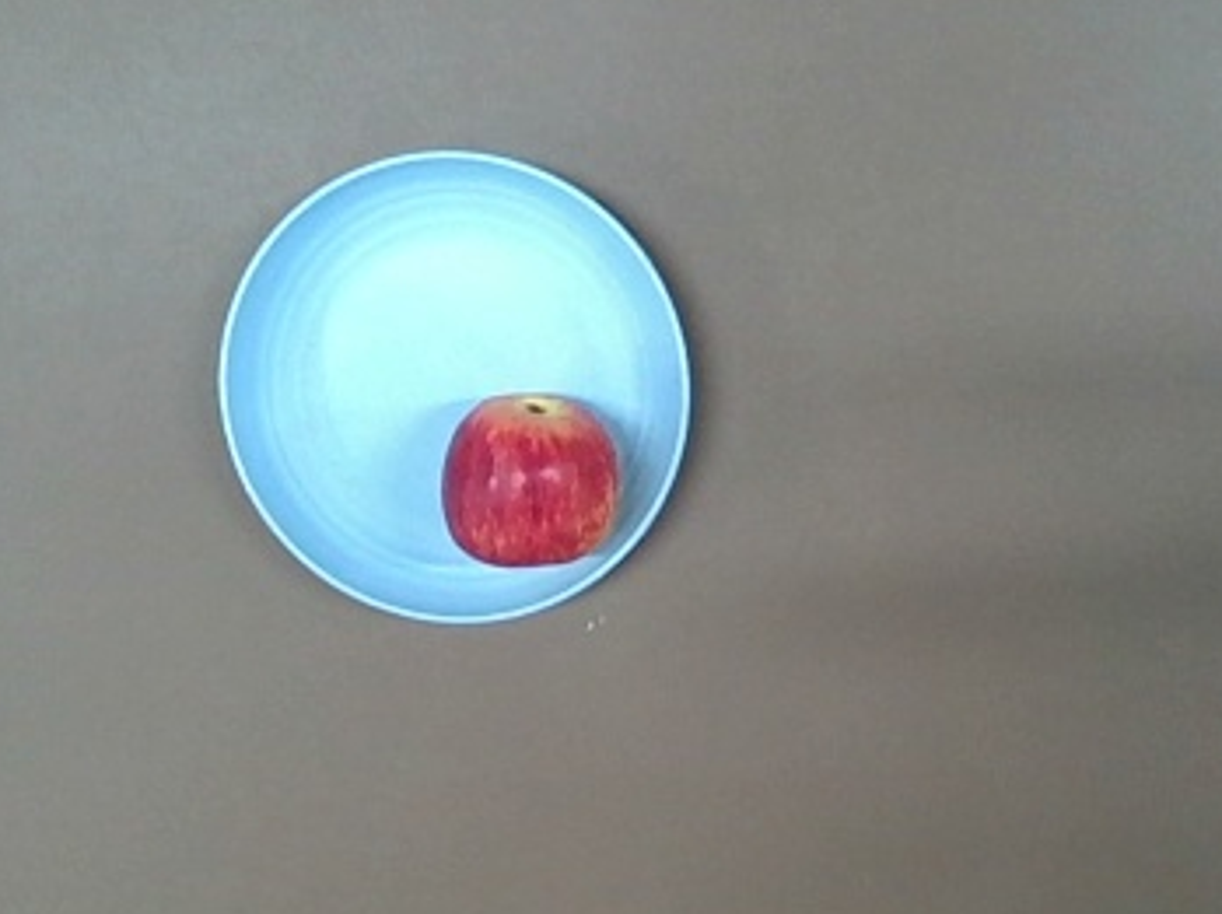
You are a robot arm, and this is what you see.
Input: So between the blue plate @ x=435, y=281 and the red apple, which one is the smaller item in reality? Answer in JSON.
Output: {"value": "red apple"}
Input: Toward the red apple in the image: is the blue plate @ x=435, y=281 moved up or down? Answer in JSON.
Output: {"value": "down"}
